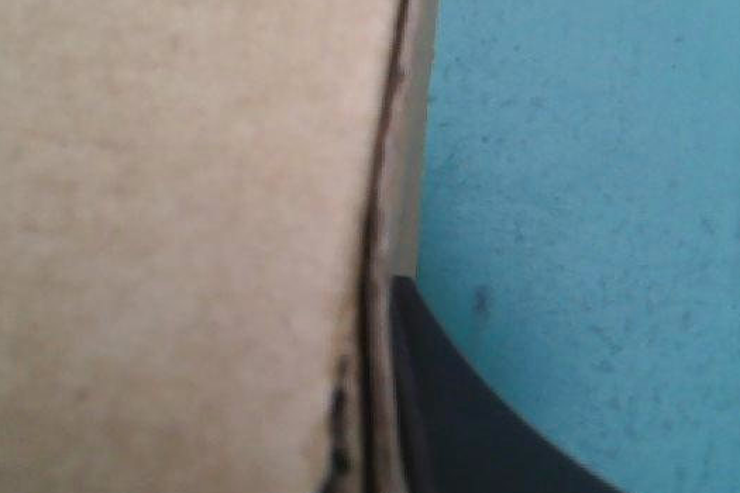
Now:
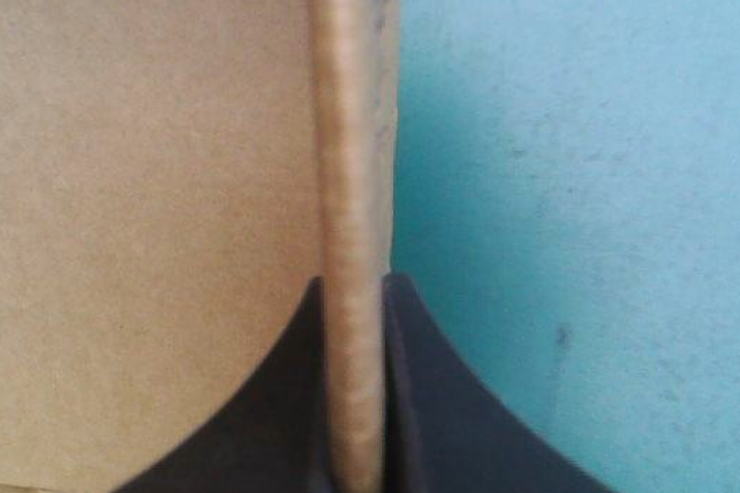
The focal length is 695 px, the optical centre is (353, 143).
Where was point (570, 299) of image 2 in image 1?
[488, 259]
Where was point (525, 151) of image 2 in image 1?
[437, 98]
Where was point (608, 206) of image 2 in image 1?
[526, 155]
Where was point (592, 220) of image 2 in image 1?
[510, 171]
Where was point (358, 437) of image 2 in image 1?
moved
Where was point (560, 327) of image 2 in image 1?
[477, 291]
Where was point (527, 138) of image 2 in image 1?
[440, 84]
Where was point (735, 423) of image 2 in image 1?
[672, 393]
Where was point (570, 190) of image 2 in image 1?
[486, 139]
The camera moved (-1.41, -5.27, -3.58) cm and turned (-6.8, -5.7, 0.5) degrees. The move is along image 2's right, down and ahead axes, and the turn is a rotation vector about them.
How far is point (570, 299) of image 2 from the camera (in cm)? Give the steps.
Match in image 1: (488, 259)
Lens distortion: small
Corrected for the turn = (488, 259) rotated by (6.8, 5.7, -0.5) degrees = (560, 176)
Parallax in y = 176 - 299 = -123 px
Pixels from centre = 176 - 143 = 33 px
Depth = (focal length · move down - pixels from centre · move ahead) / parallax = (695 · (-5.27) - 33 · (-3.58)) / (-123) = (-3662.65 - (-118.14)) / (-123) = -3544.51 / (-123) = 28.8 cm
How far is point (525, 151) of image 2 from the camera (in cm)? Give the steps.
Match in image 1: (437, 98)
Lens distortion: small
Corrected for the turn = (437, 98) rotated by (6.8, 5.7, -0.5) degrees = (509, 11)
Parallax in y = 11 - 151 = -140 px
Pixels from centre = 11 - 143 = -132 px
Depth = (focal length · move down - pixels from centre · move ahead) / parallax = (695 · (-5.27) - (-132) · (-3.58)) / (-140) = (-3662.65 - 472.56) / (-140) = -4135.21 / (-140) = 29.5 cm
